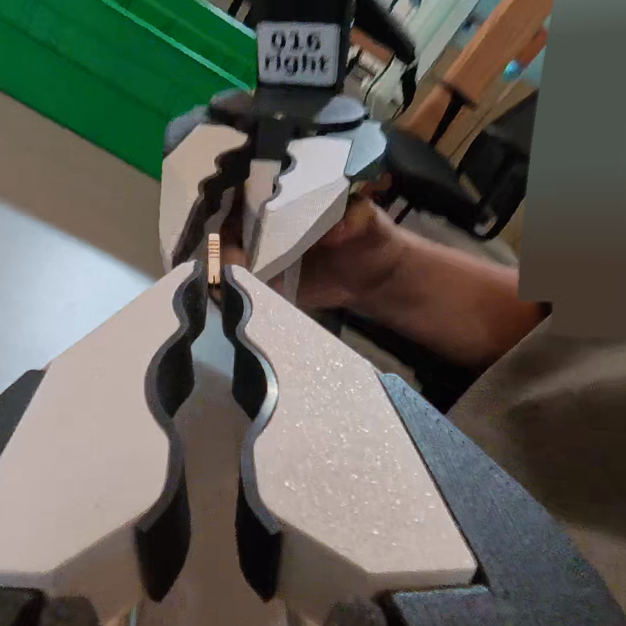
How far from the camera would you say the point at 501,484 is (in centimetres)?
8.0

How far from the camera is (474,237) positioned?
2393 mm

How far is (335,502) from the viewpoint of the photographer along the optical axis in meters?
0.074

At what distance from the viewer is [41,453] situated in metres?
0.074

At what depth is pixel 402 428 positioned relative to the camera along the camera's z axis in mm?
87

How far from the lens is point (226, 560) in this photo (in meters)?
0.232

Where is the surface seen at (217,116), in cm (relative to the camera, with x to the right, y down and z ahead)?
(-4.6, -9.0, 25.0)

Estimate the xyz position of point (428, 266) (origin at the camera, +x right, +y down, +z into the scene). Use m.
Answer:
(0.072, -0.032, 0.388)

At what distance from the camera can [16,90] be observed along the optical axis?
395 mm

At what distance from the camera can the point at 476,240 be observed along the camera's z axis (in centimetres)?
249.4

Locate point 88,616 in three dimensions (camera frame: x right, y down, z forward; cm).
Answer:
(-2.4, 3.2, 5.6)

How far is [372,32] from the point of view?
1.624m
